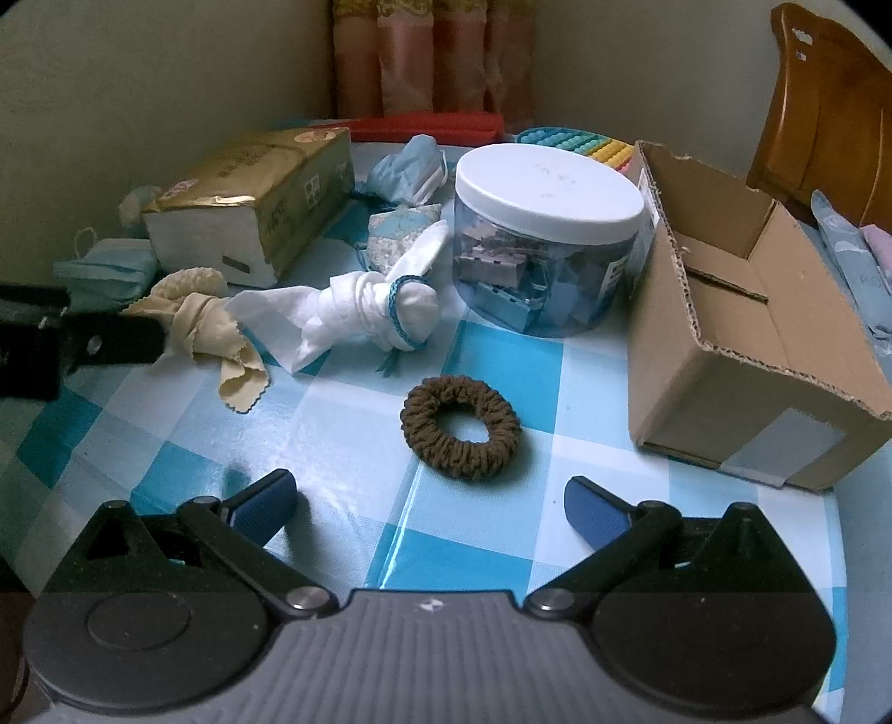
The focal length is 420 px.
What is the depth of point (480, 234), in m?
0.182
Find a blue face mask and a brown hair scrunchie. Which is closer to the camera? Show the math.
Blue face mask: at (407, 177), depth ≈ 27.9 cm
Brown hair scrunchie: at (456, 458), depth ≈ 14.9 cm
Comparison: 14.9 < 27.9
Answer: brown hair scrunchie
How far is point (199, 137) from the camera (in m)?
0.339
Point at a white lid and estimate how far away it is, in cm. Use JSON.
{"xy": [552, 194], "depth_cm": 16.8}
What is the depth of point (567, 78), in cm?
81.3
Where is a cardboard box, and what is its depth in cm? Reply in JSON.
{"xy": [757, 375], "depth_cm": 11.1}
